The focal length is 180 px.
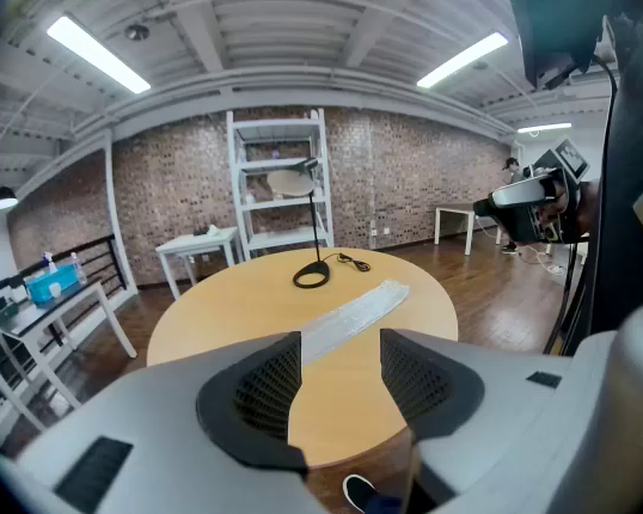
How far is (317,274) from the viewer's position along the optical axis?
29.77 inches

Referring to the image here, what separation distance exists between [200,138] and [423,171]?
11.768 feet

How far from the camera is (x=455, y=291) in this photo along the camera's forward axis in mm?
1674

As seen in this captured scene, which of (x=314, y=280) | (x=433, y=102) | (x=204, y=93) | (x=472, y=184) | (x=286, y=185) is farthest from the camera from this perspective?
(x=472, y=184)

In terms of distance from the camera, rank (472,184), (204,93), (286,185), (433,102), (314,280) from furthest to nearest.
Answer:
(472,184) → (433,102) → (204,93) → (314,280) → (286,185)

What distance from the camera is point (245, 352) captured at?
0.279 ft

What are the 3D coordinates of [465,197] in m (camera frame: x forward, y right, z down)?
(3.062, 3.105, -1.242)

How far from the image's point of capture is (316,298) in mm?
595

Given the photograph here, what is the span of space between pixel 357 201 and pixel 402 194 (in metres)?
0.84

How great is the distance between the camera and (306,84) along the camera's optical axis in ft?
5.70

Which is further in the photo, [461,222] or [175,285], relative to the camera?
[461,222]

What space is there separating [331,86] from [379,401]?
3.00 meters

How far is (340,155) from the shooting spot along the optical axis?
2391mm

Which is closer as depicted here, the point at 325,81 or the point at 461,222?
the point at 325,81

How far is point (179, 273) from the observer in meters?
2.41

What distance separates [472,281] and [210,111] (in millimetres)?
3990

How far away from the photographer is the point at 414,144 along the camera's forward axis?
2527 mm

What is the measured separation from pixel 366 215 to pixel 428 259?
3.937 feet

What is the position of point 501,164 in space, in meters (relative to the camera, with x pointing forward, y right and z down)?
(3.043, 4.732, -2.380)

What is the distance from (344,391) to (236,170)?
1931 millimetres

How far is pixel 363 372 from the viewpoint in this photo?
12.67 inches

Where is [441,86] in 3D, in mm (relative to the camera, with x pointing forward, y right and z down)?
(1985, 2107, -3051)

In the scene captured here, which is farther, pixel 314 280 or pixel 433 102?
pixel 433 102
